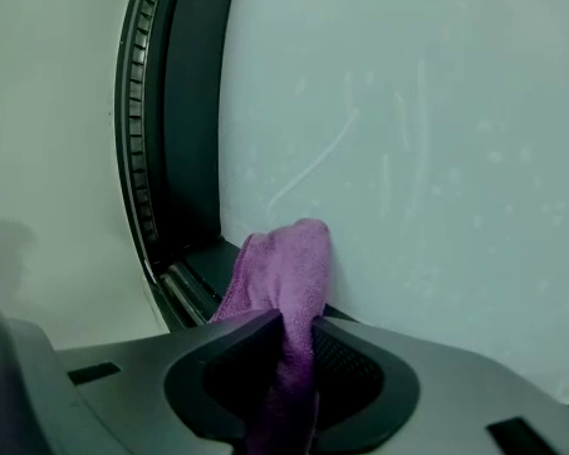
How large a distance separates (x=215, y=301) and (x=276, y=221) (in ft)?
0.279

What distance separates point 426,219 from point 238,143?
159mm

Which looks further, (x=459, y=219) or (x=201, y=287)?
(x=201, y=287)

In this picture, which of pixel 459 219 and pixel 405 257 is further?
pixel 405 257

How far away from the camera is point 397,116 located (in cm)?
7.7

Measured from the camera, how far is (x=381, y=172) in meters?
0.091

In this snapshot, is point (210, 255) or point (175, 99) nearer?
point (175, 99)

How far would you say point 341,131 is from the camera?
100mm

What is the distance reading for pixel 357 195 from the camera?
0.343 feet

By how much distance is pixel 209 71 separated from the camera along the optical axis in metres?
0.149

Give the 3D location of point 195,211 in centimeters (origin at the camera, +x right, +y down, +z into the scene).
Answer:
(-9.7, -1.7, 19.9)

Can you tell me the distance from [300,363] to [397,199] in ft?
0.359

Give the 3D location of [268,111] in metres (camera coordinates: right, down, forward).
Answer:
(-0.014, -0.087, 0.130)

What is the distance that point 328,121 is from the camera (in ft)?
0.336

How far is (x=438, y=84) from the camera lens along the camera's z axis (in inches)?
2.30

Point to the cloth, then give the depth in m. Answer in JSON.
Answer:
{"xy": [285, 267], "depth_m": 0.117}

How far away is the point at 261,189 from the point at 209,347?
122mm

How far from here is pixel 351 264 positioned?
121mm
